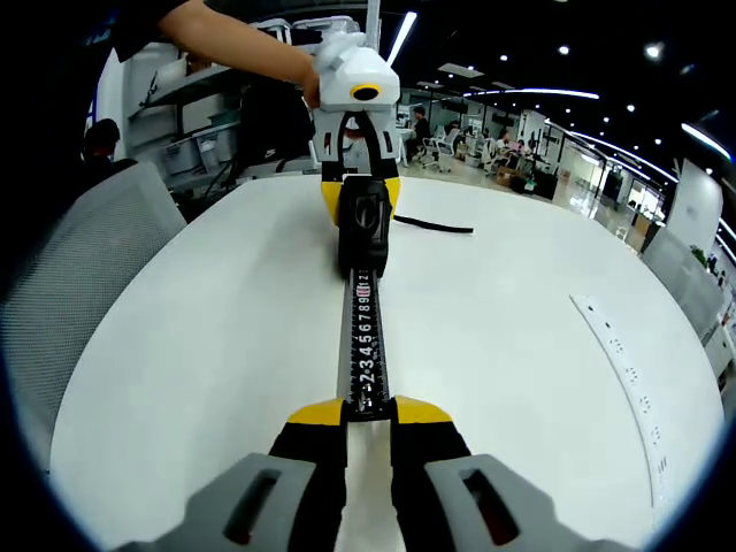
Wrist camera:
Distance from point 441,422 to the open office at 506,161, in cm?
About 533.9 cm.

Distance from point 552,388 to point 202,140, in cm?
About 166.4 cm.

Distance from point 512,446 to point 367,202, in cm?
About 21.7 cm.

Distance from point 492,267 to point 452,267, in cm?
About 5.7 cm.

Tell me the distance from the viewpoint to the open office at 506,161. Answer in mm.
3930 mm or so.

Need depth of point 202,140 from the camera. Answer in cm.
96.6 cm or so.

